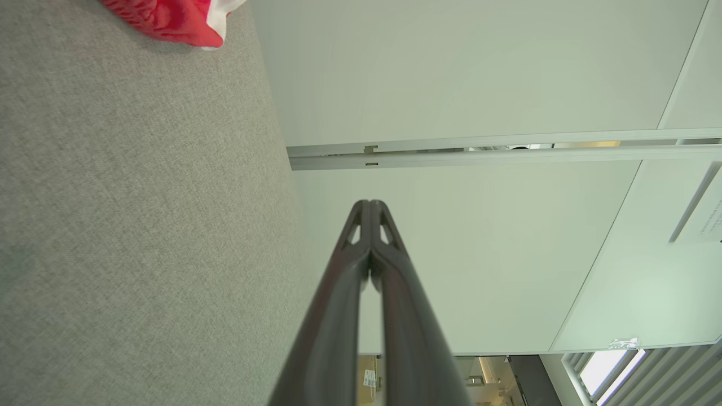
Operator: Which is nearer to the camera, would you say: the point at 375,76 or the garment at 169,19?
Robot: The garment at 169,19.
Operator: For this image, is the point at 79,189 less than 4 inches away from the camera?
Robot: No.
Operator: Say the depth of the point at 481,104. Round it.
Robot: 68 centimeters.
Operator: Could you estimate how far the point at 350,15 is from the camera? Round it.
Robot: 59 centimeters.
